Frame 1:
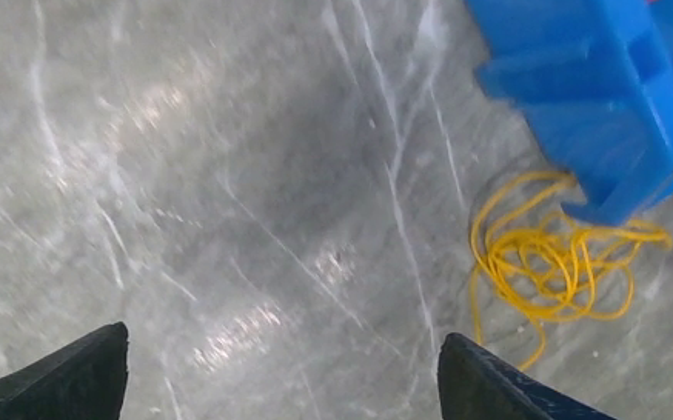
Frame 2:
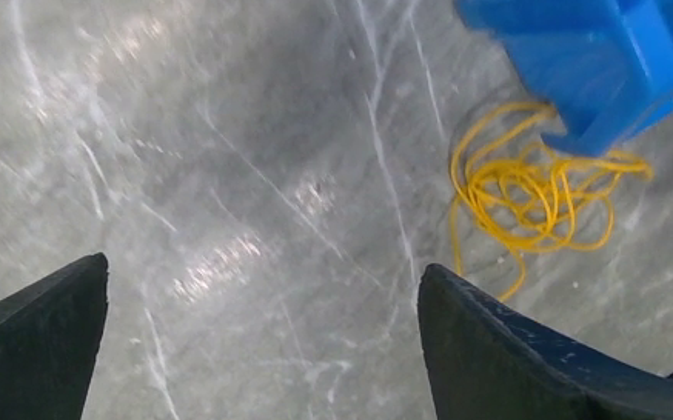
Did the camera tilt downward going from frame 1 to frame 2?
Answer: Yes.
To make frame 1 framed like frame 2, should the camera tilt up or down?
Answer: Down.
